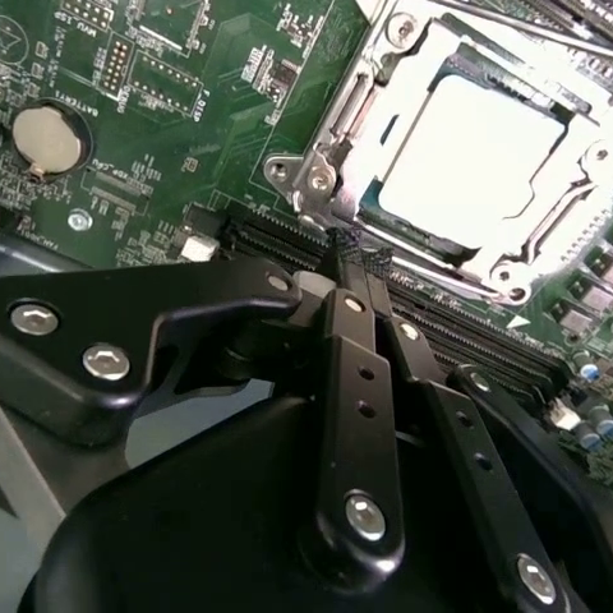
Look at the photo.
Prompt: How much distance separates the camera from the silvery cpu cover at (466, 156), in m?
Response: Maybe 0.147 m.

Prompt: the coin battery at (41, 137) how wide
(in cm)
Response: Probably around 2.3 cm.

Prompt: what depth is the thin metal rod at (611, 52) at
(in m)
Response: About 0.138 m from the camera.

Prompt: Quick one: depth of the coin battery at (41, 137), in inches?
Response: 5.9 in from the camera.

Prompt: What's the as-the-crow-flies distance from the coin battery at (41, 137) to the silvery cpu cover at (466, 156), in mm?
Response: Approximately 126 mm.

